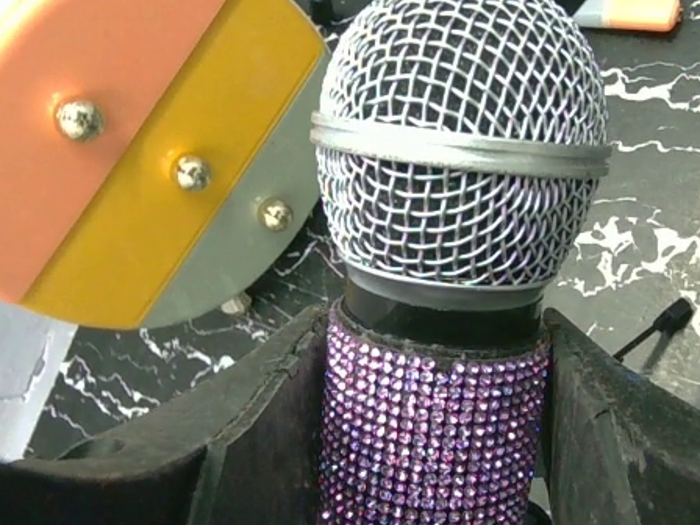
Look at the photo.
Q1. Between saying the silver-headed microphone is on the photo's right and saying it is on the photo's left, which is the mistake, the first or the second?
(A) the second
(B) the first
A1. (A)

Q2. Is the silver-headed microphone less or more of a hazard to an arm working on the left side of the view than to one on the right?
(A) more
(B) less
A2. (B)

